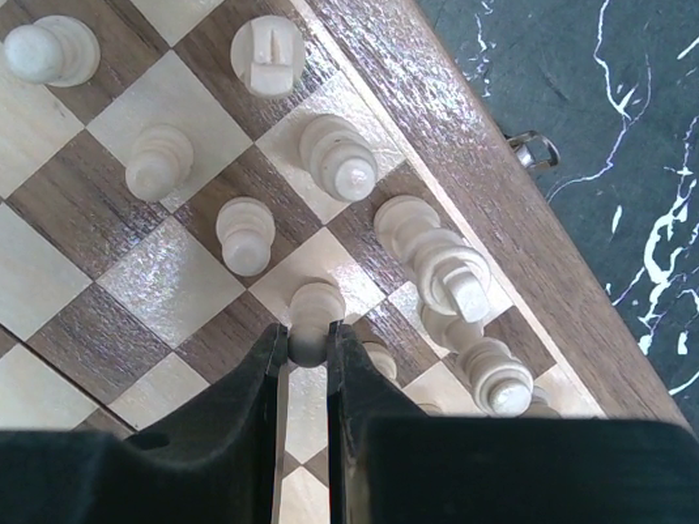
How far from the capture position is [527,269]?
0.18m

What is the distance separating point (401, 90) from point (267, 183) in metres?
0.04

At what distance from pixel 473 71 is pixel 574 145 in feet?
0.15

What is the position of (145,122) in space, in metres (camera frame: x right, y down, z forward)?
(-0.052, -0.036, 0.144)

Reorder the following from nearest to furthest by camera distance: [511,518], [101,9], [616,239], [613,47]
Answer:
1. [511,518]
2. [101,9]
3. [613,47]
4. [616,239]

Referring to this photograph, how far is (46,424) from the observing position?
170 millimetres

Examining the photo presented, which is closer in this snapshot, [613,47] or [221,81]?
[221,81]

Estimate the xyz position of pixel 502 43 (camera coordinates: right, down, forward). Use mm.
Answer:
(47, -68, 177)

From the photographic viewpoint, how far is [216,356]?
0.17 meters

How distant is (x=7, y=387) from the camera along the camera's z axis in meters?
0.16

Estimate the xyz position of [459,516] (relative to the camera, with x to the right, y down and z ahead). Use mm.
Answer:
(6, 14, 31)

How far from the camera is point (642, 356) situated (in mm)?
201

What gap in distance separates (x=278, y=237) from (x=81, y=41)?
69 mm

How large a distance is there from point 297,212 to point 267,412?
0.244ft

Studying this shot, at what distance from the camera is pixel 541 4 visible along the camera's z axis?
6.89 inches

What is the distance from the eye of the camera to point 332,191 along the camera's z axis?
0.387ft

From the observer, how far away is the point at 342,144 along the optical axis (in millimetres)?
120

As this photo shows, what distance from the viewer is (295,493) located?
0.644ft

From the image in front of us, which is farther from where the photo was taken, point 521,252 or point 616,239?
point 616,239

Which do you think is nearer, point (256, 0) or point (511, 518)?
point (511, 518)

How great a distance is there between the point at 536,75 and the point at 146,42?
118mm

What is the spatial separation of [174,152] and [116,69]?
0.03m

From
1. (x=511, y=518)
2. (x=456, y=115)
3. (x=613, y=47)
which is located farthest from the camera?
(x=613, y=47)
